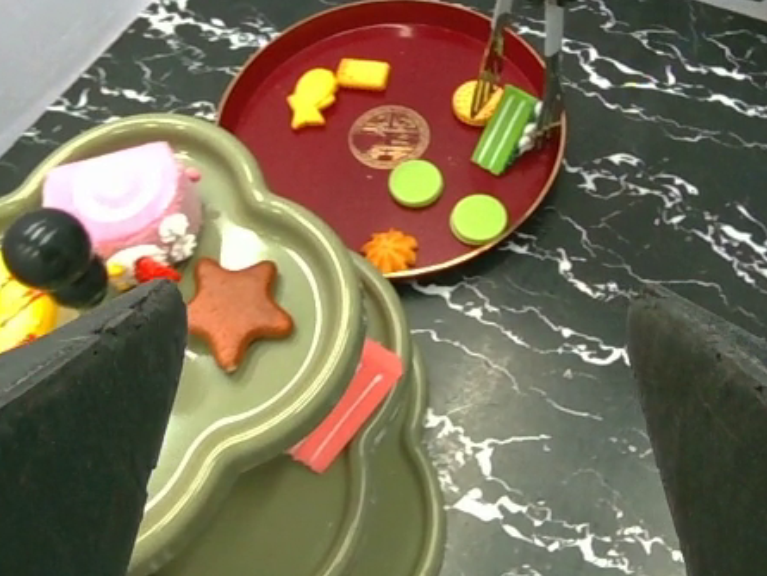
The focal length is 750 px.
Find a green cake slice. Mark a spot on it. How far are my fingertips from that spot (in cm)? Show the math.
Where the fingertips would meet: pixel (403, 292), depth ≈ 14.9 cm
Green cake slice: pixel (497, 144), depth ≈ 62.2 cm
Ahead = object depth − fingertip depth = 62.2 − 14.9 = 47.3 cm
Right of the fingertips ≈ 7.0 cm
Down from the fingertips ≈ -6.7 cm
Total distance = √(ahead² + right² + down²) = √(47.3² + 7.0² + (-6.7)²) = 48.3 cm
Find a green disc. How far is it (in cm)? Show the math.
Position in the image: (416, 180)
Edges: (390, 192), (442, 175)
Apparent size = √((442 − 390)² + (192 − 175)²) = 55 px
True size ≈ 4.6 cm
Depth = focal length × true size / apparent size = 750 × 4.6 / 55 = 62.7 cm
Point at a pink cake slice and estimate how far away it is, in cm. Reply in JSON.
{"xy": [121, 188], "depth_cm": 30.7}
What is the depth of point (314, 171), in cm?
64.6
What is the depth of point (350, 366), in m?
0.298
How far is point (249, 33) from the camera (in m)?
0.749
